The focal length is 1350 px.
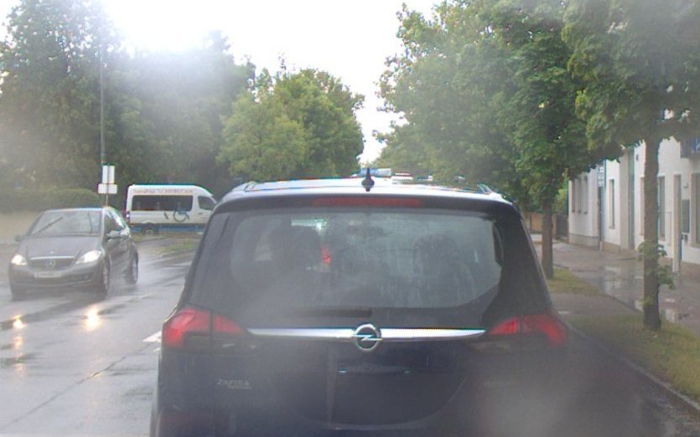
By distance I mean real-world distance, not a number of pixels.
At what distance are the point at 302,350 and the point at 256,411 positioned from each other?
28 centimetres

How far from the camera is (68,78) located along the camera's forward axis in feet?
189

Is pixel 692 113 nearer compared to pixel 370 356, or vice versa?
pixel 370 356

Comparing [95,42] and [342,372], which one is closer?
[342,372]

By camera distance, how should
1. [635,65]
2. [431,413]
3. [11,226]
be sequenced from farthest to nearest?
[11,226]
[635,65]
[431,413]

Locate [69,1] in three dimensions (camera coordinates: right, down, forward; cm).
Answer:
(-1153, -856, 5651)

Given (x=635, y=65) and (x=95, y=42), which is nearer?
(x=635, y=65)

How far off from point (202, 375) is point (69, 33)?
52840mm

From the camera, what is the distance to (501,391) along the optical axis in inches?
203

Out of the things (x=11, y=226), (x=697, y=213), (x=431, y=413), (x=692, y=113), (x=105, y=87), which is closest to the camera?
(x=431, y=413)

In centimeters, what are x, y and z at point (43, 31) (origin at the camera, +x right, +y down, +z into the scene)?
(-1272, -743, 5709)

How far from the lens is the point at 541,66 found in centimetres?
2939

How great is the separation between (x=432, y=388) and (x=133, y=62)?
54.7m

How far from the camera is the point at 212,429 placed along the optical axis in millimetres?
5194

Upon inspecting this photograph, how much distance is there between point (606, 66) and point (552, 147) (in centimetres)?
1241

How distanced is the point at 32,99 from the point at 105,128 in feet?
13.4

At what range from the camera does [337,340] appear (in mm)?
5218

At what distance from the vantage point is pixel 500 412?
5184 millimetres

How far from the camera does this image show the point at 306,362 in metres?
5.18

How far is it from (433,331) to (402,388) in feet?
0.83

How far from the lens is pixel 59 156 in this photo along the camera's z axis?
56.2 meters

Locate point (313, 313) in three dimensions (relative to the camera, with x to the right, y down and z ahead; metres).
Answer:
(-0.14, 0.35, 5.17)

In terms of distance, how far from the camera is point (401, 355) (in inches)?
203
